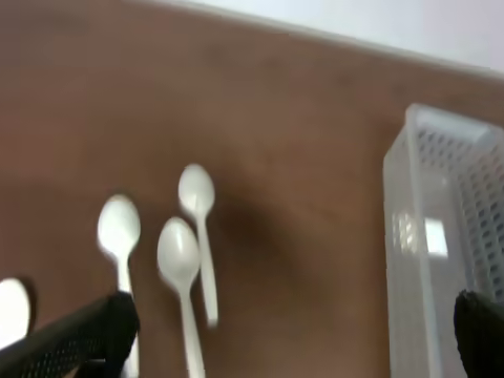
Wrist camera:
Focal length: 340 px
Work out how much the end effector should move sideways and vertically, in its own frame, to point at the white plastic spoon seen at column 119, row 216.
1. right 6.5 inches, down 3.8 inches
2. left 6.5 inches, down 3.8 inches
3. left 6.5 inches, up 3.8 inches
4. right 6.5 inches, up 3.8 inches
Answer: 2.
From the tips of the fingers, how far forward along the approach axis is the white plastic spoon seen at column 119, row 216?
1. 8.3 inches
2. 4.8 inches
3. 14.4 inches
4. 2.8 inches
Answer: 1.
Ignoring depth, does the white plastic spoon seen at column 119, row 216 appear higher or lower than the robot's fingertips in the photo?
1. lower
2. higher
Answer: 2.
